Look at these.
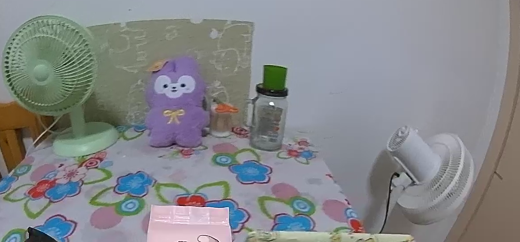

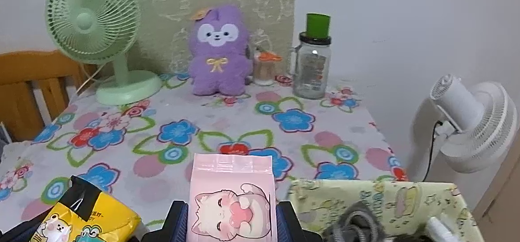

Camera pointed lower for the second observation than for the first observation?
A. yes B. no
A
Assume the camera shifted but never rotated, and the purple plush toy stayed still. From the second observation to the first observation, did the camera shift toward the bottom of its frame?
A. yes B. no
B
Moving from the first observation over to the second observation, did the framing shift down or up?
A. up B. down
B
